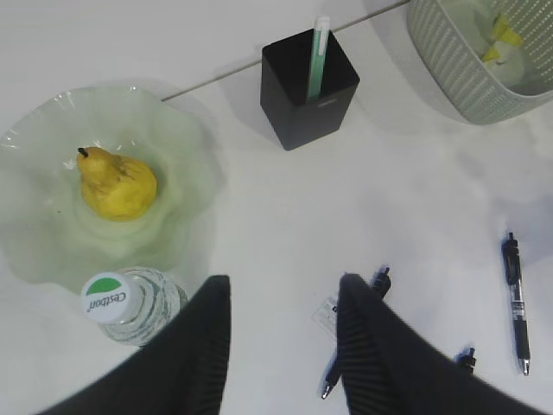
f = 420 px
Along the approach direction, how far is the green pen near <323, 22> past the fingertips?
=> 35.1 cm
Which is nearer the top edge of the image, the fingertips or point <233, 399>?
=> the fingertips
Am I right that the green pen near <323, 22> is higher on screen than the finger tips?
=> yes
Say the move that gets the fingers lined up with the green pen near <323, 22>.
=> 4.1 cm right, 7.9 cm up
